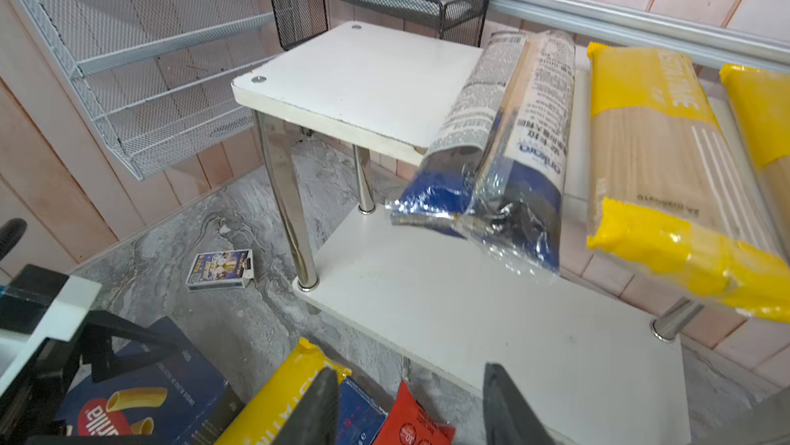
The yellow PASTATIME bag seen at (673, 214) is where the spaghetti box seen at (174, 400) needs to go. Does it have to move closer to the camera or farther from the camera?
closer

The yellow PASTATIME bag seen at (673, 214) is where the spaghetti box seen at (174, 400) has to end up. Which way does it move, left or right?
right

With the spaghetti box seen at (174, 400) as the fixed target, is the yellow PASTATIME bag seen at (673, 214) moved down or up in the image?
down

